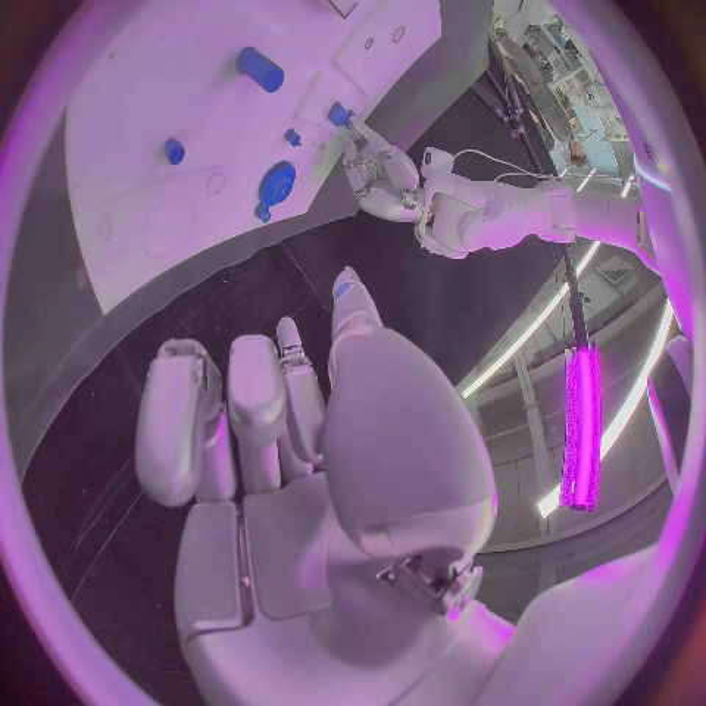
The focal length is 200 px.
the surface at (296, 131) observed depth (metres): 0.19
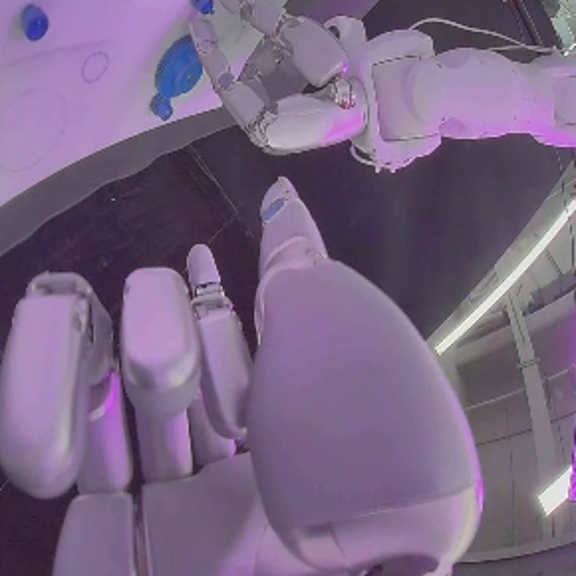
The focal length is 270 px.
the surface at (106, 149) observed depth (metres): 0.25
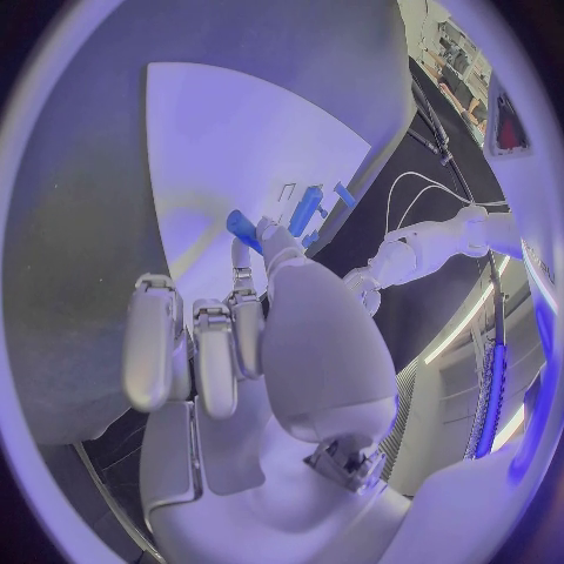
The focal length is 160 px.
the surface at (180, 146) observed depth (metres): 0.07
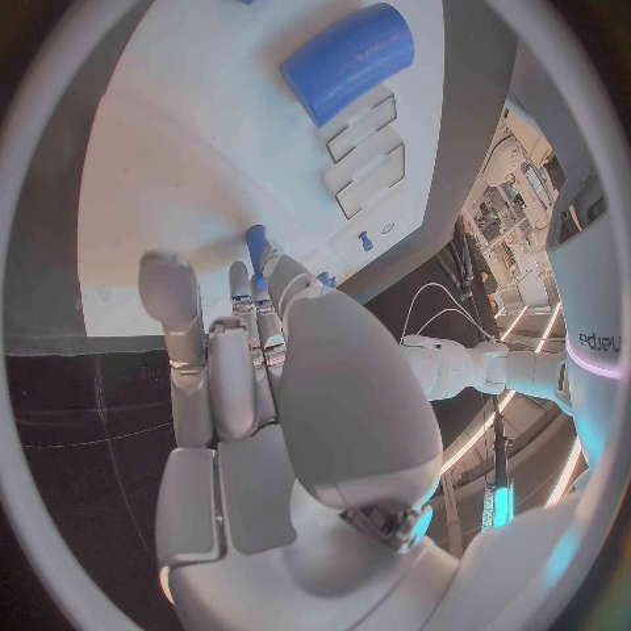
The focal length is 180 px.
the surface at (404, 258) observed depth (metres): 0.44
